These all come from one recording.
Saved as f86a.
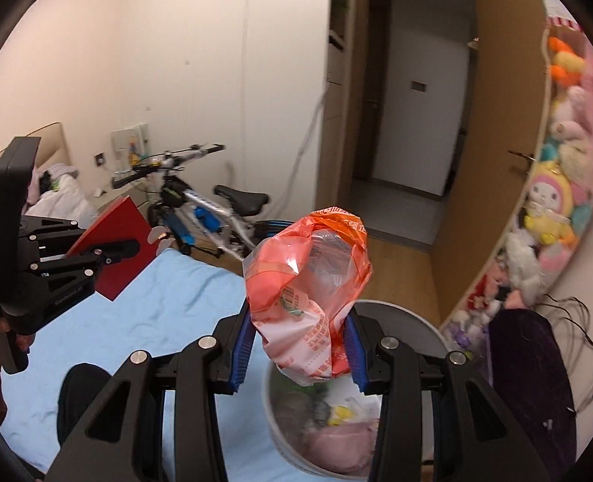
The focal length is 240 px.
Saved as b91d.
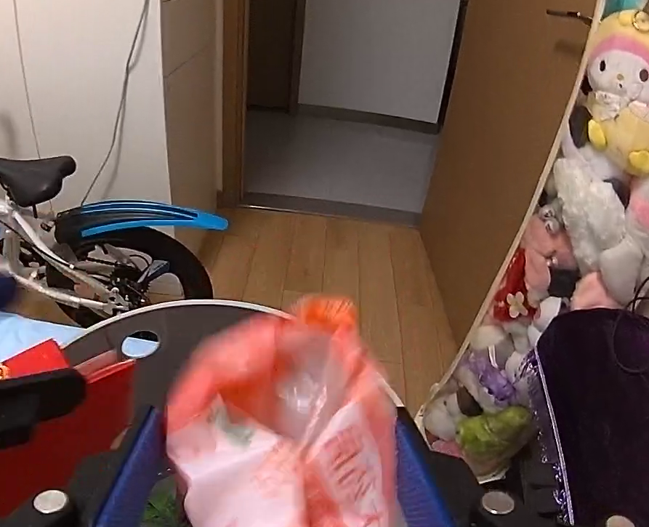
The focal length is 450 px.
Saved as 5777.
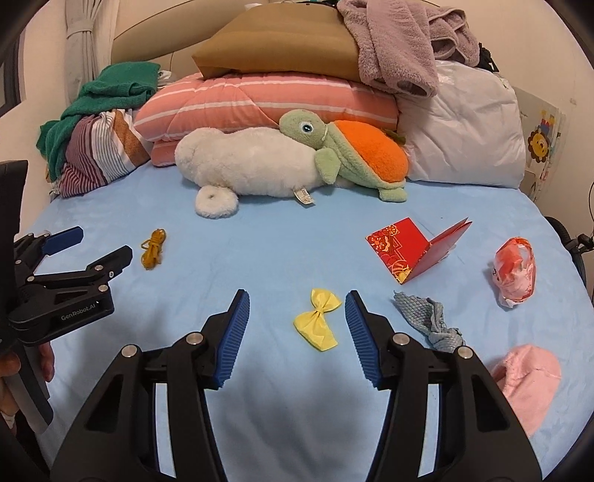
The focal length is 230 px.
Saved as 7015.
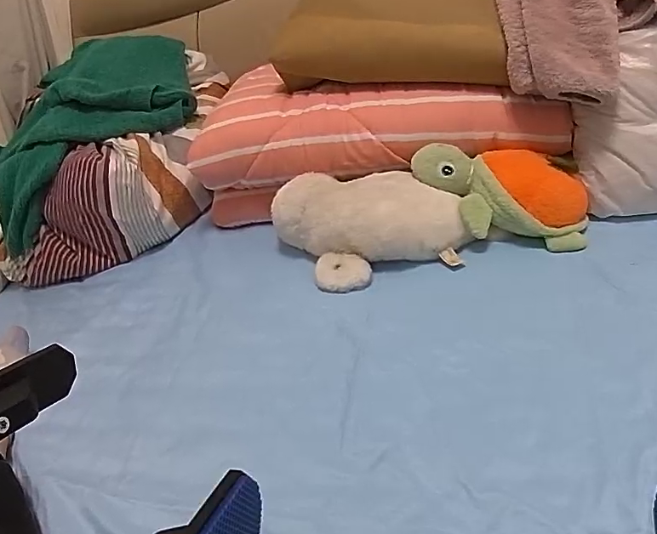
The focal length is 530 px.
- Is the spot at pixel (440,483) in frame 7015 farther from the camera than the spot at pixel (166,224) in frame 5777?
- Yes
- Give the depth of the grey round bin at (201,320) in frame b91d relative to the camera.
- Approximately 26.5 cm
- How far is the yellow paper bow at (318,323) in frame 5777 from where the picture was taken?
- Approximately 21.9 cm
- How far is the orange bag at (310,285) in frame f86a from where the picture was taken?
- Approximately 9.7 cm
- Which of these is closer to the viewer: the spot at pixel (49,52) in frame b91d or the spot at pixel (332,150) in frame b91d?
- The spot at pixel (49,52) in frame b91d
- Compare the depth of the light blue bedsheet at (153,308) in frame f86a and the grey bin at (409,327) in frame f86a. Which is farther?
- The light blue bedsheet
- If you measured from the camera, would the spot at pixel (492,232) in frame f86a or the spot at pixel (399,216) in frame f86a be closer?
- The spot at pixel (492,232) in frame f86a
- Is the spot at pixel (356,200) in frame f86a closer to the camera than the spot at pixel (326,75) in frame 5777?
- No
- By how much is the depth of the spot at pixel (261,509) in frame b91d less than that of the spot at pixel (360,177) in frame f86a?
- 264.6 cm
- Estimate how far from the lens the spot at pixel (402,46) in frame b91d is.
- Approximately 250.2 cm
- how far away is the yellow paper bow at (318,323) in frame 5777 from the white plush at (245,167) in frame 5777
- Approximately 24.7 cm
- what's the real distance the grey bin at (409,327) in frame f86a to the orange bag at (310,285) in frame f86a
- Approximately 24.8 cm
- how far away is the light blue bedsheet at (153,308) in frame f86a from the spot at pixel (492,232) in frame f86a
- Approximately 132.0 cm
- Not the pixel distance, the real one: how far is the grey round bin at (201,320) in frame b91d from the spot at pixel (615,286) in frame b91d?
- Approximately 58.6 cm
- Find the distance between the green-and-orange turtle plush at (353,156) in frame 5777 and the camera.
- Approximately 34.5 cm
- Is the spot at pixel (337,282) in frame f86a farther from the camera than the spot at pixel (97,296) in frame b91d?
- No
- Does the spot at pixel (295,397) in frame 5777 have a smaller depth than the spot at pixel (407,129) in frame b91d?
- Yes
